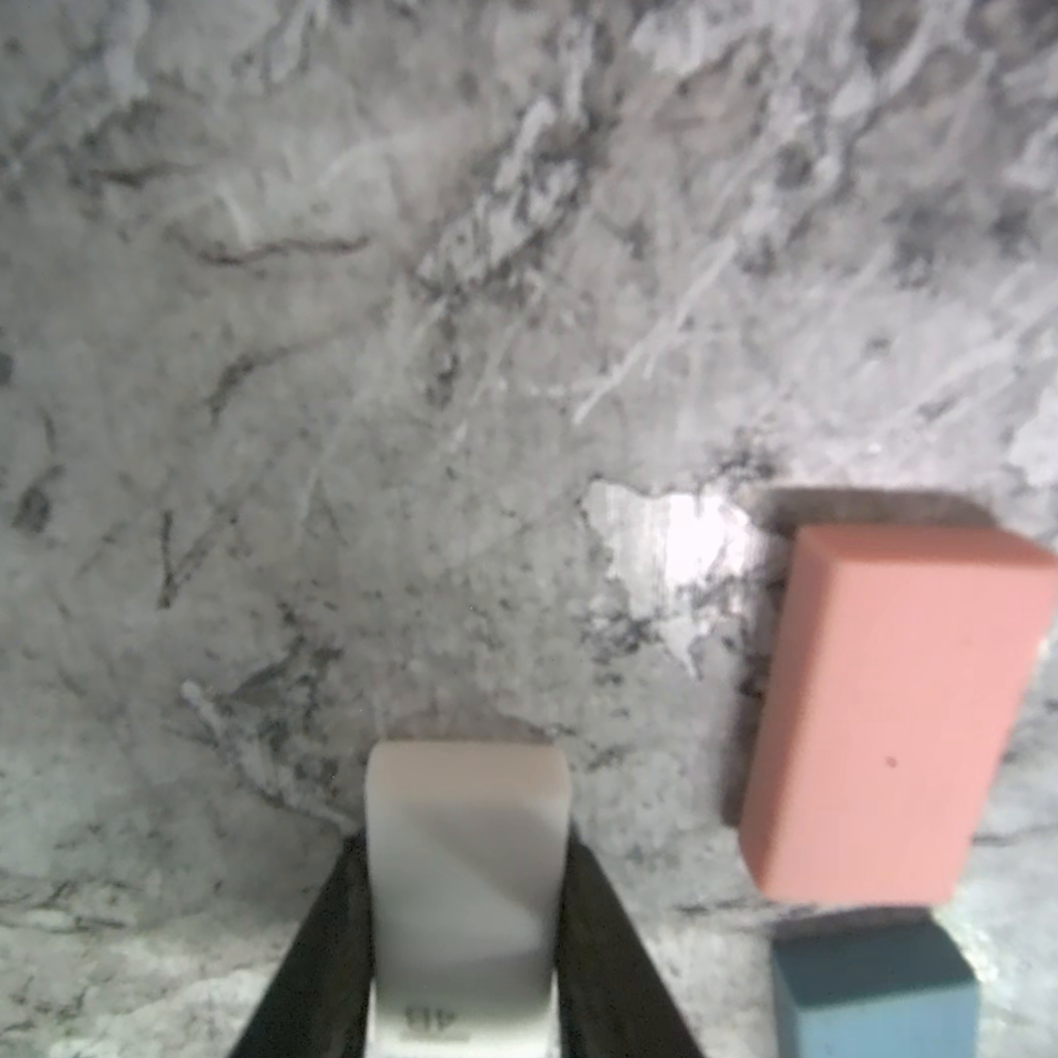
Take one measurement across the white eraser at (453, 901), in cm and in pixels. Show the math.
True span ≈ 2.3 cm
Edges: (373, 901), (558, 901)
Span in pixels = 558 - 373 = 185 px
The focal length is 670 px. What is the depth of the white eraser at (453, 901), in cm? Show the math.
Distance = focal length · true span / span in pixels = 670 · 2.3 / 185 = 8.3 cm
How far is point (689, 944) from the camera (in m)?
0.097
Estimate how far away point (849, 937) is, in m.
0.096
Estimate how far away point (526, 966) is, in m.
0.084
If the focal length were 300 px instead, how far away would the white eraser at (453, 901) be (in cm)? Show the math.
Distance = focal length · true span / span in pixels = 300 · 2.3 / 185 = 3.7 cm
